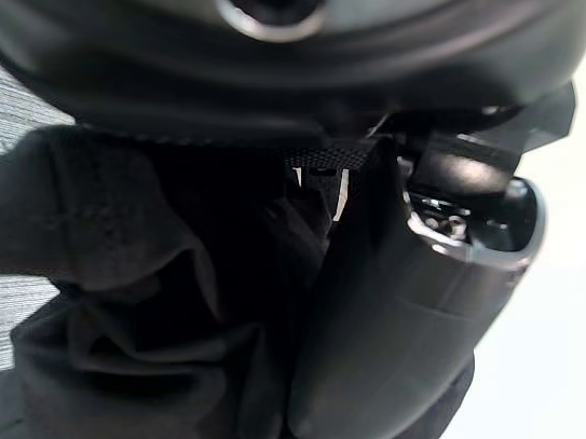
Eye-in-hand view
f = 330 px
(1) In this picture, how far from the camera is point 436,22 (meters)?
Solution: 0.04 m
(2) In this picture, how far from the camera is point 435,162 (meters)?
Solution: 0.06 m
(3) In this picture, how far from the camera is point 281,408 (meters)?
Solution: 0.08 m
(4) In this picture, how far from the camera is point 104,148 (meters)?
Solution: 0.06 m
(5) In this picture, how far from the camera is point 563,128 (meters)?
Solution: 0.06 m
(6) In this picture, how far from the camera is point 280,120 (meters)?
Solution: 0.06 m
